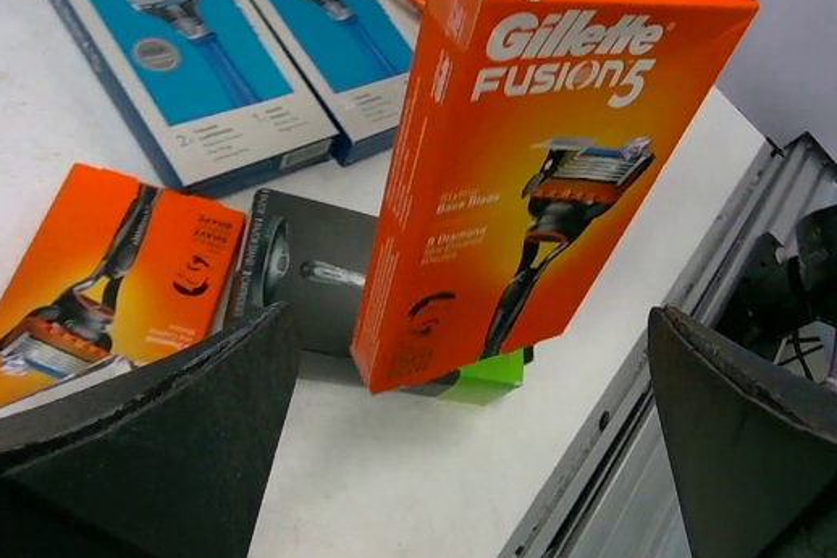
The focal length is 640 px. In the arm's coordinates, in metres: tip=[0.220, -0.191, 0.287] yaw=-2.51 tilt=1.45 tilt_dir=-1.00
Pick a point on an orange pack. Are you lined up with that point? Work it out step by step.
Orange pack: pixel (571, 57)
Spot straight below the gripper: (274, 498)
Error right in the picture ≈ 0.009 m
Error up in the picture ≈ 0.060 m
Picture right, in the arm's axes = (cos(yaw), sin(yaw)) = (cos(-2.51), sin(-2.51)) = (-0.807, -0.590)
Picture up, in the arm's axes = (-sin(yaw), cos(yaw)) = (0.590, -0.807)
Move = error right × picture right + error up × picture up = 0.009 × (-0.807, -0.590) + 0.060 × (0.590, -0.807) = (0.028, -0.054) m
Target = tip + move = (0.220, -0.191) + (0.028, -0.054) = (0.248, -0.245) m
Distance to move = √(0.028² + (-0.054)²) = 0.061 m
Lined up (within 0.02 m)? 0.061 ≥ 0.02, so no
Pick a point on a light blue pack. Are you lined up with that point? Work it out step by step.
Light blue pack: pixel (222, 114)
Spot straight below the gripper: (274, 498)
Error right in the picture ≈ -0.084 m
Error up in the picture ≈ 0.222 m
Picture right, in the arm's axes = (cos(yaw), sin(yaw)) = (cos(-2.51), sin(-2.51)) = (-0.807, -0.590)
Picture up, in the arm's axes = (-sin(yaw), cos(yaw)) = (0.590, -0.807)
Move = error right × picture right + error up × picture up = -0.084 × (-0.807, -0.590) + 0.222 × (0.590, -0.807) = (0.199, -0.130) m
Target = tip + move = (0.220, -0.191) + (0.199, -0.130) = (0.419, -0.321) m
Distance to move = √(0.199² + (-0.130)²) = 0.238 m
Lined up (within 0.02 m)? 0.238 ≥ 0.02, so no
